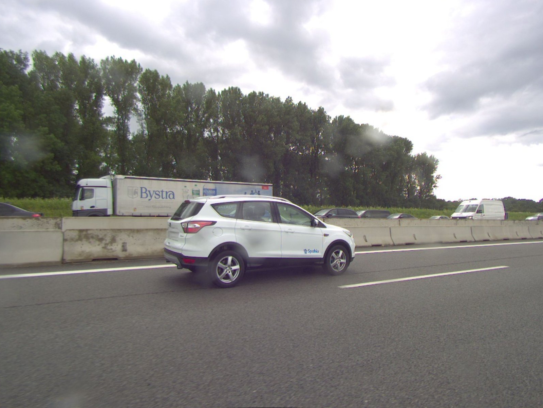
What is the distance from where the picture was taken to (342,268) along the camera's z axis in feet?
27.0

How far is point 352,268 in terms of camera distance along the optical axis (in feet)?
27.1

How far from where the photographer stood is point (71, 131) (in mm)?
73737

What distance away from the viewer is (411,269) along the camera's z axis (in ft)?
26.5

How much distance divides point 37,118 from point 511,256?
6944 cm

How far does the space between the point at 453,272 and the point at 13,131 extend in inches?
2639

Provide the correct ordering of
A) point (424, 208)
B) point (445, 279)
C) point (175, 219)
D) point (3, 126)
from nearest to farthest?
point (175, 219) → point (445, 279) → point (3, 126) → point (424, 208)

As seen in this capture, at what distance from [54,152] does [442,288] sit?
71907 millimetres

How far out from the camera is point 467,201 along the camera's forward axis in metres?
30.2

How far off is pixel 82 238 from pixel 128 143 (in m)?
78.8

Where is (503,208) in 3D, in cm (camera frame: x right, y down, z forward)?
(2152, 41, 3119)

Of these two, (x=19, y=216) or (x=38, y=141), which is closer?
(x=19, y=216)

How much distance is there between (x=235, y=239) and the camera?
247 inches

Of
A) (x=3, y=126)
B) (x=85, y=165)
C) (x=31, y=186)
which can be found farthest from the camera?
(x=85, y=165)

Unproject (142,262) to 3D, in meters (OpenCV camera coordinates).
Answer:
(-2.09, 0.91, 5.41)

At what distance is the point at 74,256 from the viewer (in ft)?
16.0

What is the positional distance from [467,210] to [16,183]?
7030 centimetres

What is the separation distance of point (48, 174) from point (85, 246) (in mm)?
73508

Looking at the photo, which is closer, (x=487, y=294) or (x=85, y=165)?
(x=487, y=294)

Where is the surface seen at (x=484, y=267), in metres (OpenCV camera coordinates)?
(5.65, 1.62, 8.87)

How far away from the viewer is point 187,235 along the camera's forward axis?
5827 millimetres

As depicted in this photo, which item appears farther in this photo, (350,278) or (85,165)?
(85,165)

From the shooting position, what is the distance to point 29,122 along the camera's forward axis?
223ft
